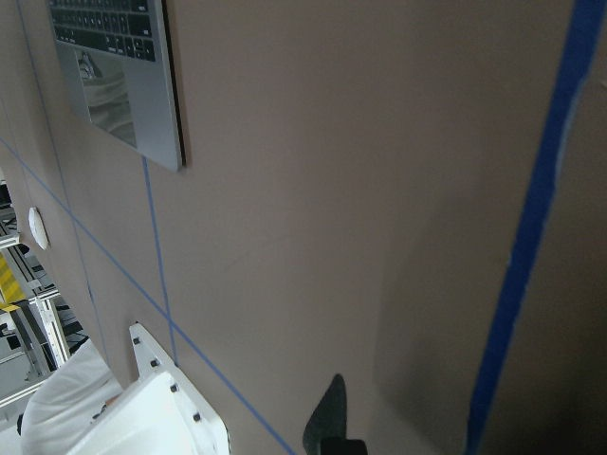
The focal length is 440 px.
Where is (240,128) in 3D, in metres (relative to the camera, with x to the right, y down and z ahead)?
(-0.046, -0.071, 0.318)

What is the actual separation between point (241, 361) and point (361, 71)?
323 mm

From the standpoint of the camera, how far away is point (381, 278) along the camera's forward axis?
0.256 metres

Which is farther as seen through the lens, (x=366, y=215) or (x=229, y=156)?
(x=229, y=156)

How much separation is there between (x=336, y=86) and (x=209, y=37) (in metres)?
0.129

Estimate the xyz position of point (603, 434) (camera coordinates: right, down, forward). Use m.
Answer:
(0.127, 0.089, 0.184)

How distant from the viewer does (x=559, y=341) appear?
0.187 meters

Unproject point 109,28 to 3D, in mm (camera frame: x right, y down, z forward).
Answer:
(-183, -186, 412)

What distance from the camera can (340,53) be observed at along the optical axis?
0.229m

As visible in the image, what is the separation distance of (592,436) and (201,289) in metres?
0.363

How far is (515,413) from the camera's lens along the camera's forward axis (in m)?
0.214

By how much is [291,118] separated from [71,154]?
0.557 metres

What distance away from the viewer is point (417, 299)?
0.787 ft

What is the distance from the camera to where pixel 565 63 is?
6.10 inches

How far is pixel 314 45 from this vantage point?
0.241 metres

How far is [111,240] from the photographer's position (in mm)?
676

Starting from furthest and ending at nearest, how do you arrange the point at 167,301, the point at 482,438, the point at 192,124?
1. the point at 167,301
2. the point at 192,124
3. the point at 482,438

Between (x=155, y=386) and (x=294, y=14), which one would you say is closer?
(x=294, y=14)

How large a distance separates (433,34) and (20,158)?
1.156m

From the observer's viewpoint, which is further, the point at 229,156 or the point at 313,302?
the point at 229,156

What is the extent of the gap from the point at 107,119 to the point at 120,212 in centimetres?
14.3

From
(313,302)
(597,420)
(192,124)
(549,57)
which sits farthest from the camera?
(192,124)

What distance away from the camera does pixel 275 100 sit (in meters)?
0.279
